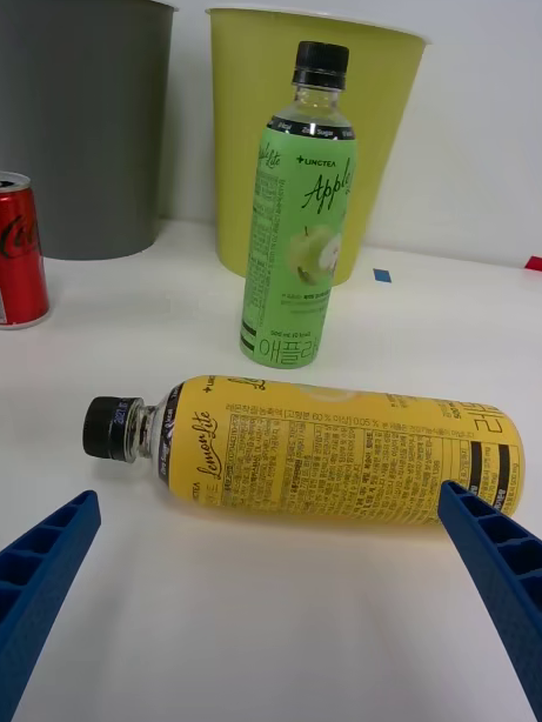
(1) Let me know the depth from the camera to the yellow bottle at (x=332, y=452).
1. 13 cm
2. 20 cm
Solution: 2.
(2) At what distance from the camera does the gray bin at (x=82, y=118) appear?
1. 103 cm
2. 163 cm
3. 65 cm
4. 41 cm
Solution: 4.
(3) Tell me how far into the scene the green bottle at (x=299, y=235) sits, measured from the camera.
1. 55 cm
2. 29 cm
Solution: 2.
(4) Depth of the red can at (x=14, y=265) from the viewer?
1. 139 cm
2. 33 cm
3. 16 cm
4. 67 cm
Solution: 2.
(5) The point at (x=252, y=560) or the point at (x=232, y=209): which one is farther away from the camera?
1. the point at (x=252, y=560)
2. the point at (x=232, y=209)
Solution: 2.
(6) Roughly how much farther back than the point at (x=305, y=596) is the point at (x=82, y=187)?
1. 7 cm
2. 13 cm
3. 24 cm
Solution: 3.
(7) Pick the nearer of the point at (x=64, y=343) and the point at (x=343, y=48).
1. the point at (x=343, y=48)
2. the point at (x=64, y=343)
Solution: 1.
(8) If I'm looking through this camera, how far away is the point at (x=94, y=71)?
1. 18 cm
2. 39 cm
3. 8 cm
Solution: 2.
